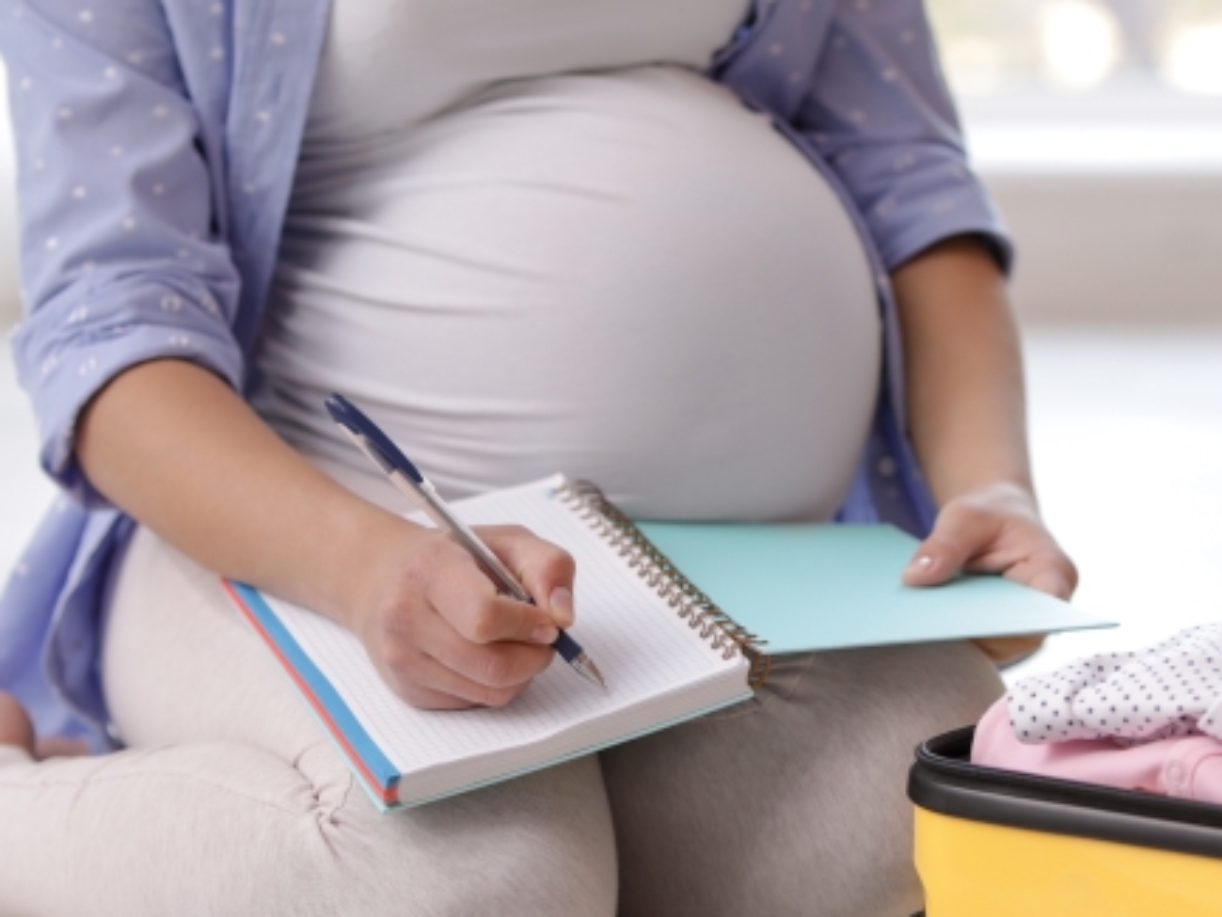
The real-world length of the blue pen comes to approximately 5.4 in.
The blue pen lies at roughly 40.2 in from the camera.
